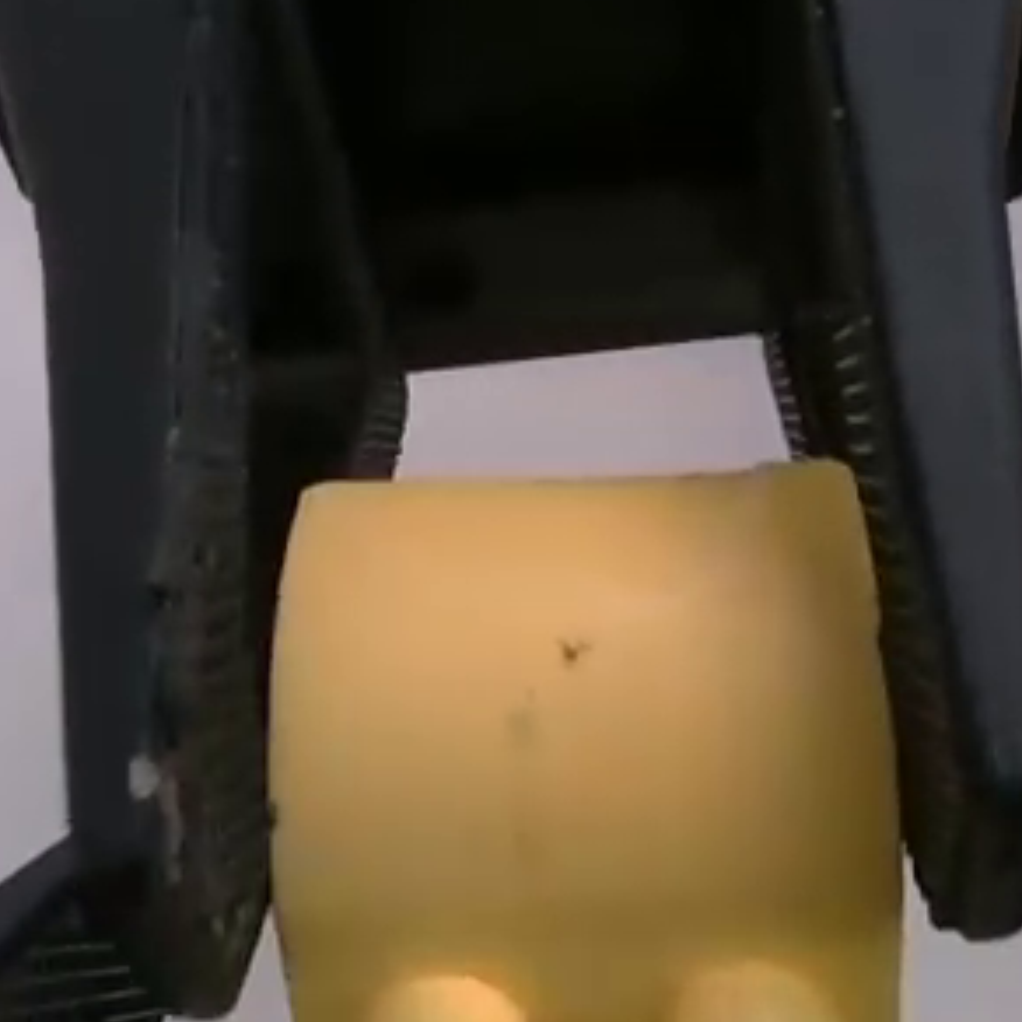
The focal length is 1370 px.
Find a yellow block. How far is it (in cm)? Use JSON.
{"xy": [589, 743], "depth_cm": 7.0}
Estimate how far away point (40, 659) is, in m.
0.336
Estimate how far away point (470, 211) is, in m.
0.127
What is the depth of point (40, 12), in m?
0.075
